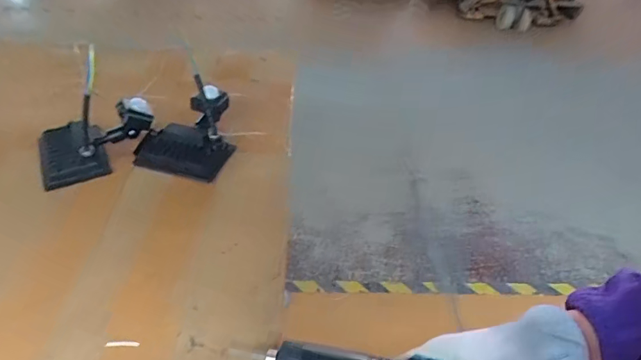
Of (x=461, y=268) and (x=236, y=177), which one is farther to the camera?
(x=461, y=268)

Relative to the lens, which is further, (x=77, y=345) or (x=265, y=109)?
(x=265, y=109)

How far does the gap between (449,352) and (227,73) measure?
0.58 m

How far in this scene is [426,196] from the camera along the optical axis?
172.7cm

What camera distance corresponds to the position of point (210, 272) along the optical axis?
41.7cm

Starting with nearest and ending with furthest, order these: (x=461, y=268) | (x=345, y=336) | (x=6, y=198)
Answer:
(x=6, y=198), (x=345, y=336), (x=461, y=268)

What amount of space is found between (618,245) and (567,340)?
5.230 ft

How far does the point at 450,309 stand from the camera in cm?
138.8

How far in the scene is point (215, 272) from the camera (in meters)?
0.42

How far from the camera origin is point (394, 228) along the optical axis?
1594 mm

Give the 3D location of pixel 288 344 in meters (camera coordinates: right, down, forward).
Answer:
(-0.025, 0.132, 0.337)

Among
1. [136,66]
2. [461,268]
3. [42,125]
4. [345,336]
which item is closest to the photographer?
[42,125]

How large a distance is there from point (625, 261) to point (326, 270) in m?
1.12

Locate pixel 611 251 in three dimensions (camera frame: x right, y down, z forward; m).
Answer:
(1.087, 0.267, 1.571)

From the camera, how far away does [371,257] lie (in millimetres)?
1488

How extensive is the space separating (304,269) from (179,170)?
0.96 metres

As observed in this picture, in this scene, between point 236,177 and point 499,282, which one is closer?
point 236,177

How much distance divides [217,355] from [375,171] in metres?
1.32

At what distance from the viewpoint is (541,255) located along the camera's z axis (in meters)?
1.55

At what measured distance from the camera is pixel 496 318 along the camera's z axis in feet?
4.56

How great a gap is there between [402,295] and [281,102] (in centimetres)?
89.9

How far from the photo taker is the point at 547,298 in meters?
1.36

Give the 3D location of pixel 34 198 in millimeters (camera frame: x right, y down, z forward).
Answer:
(-329, 21, 484)
